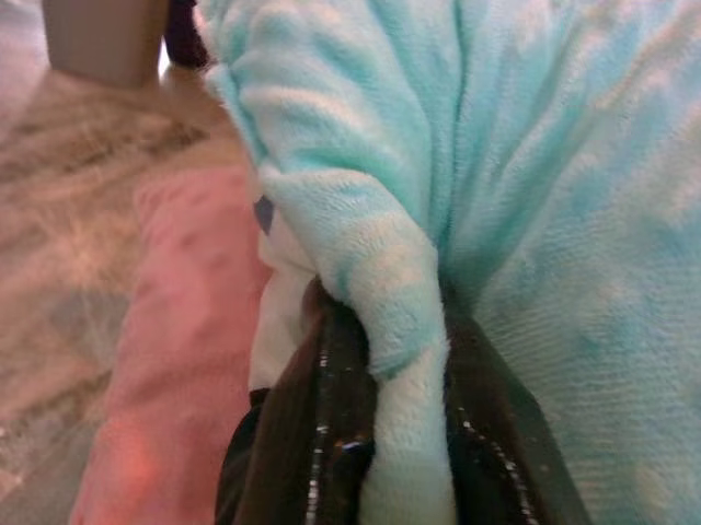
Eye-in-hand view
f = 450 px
(1) Is pixel column 356, row 302 more distant from the camera than 0.03 m? (Y/N)
Solution: Y
(2) Is pixel column 563, row 240 more distant from the camera than 0.044 m? (Y/N)
Solution: Y
(3) Is pixel column 23, row 275 more distant from the camera than 0.42 m? (Y/N)
Solution: Y
